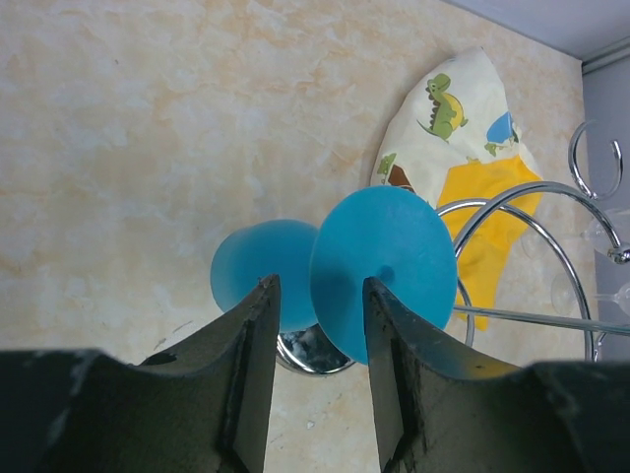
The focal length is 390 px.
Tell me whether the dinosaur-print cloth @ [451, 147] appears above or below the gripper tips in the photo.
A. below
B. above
B.
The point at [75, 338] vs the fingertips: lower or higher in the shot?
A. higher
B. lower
B.
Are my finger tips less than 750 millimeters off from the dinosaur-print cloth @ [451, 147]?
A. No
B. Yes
B.
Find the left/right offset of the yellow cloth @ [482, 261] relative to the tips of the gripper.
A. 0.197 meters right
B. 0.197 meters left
A.
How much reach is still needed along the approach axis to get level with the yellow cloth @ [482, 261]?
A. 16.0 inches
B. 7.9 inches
B.
